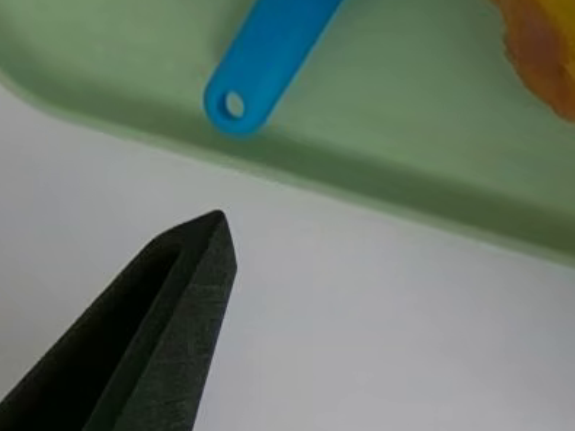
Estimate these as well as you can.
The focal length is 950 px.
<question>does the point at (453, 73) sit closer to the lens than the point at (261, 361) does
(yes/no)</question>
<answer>yes</answer>
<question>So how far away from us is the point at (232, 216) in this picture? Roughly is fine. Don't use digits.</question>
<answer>twenty-four centimetres</answer>
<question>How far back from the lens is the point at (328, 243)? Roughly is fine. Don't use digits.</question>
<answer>twenty-three centimetres</answer>
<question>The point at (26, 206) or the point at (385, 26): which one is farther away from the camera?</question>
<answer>the point at (26, 206)</answer>
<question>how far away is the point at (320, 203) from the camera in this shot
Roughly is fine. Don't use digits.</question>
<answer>twenty-three centimetres</answer>
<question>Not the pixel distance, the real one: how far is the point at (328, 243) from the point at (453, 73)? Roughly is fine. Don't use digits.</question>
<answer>five centimetres</answer>
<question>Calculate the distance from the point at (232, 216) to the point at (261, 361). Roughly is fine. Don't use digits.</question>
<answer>four centimetres</answer>
